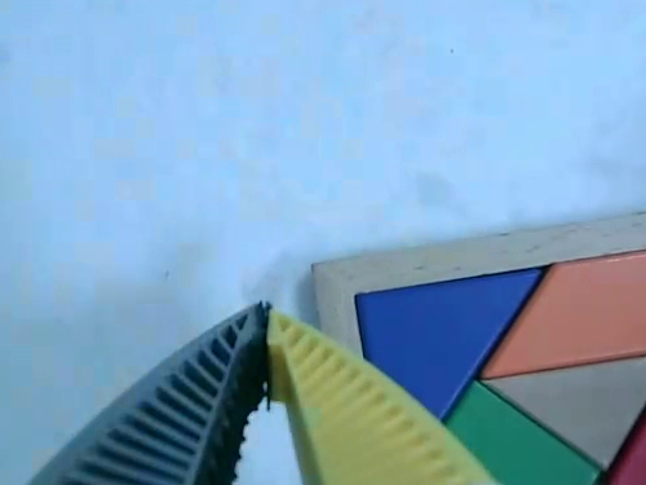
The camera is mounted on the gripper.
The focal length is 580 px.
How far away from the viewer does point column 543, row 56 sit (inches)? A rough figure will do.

Around 7 inches

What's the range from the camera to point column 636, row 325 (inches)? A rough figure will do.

Around 6 inches

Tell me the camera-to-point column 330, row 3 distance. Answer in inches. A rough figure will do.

Around 7 inches

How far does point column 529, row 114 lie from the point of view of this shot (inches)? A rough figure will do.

Around 7 inches

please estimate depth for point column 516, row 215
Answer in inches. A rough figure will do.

Around 6 inches

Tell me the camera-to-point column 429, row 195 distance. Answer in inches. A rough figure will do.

Around 6 inches

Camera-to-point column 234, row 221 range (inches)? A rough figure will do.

Around 6 inches

